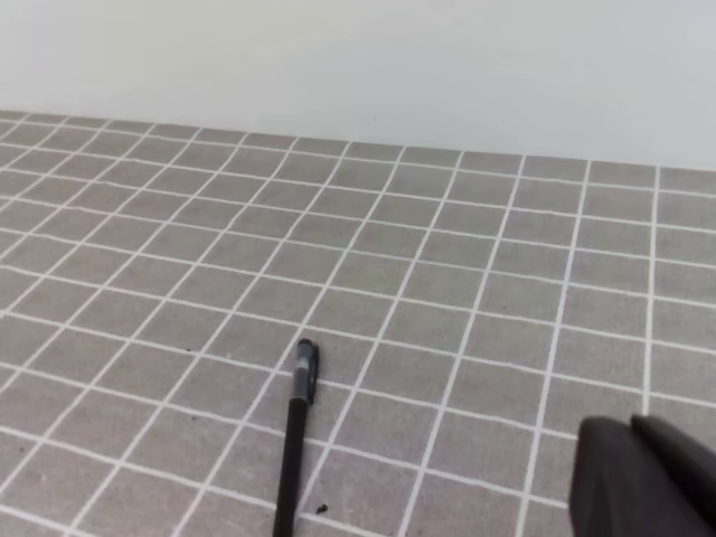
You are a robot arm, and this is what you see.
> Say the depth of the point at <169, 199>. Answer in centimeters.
It's about 49.7 centimeters away.
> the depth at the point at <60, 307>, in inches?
Roughly 15.8 inches from the viewpoint.
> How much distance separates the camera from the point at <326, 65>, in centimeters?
That's 51.1 centimeters.
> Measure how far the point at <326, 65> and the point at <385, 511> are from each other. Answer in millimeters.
About 342 millimeters apart.
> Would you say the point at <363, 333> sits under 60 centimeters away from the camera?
Yes.
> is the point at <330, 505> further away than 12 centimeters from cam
Yes.
